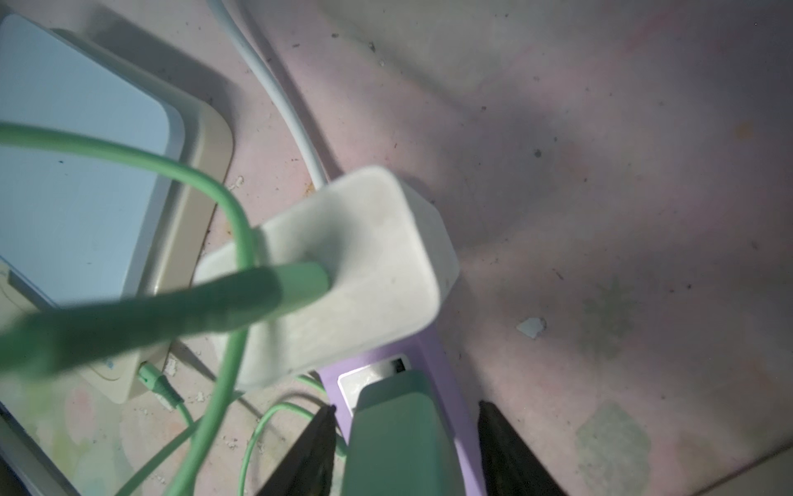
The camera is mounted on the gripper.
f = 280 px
claw tip to the square white charger block @ (364, 228) distance:
7 centimeters
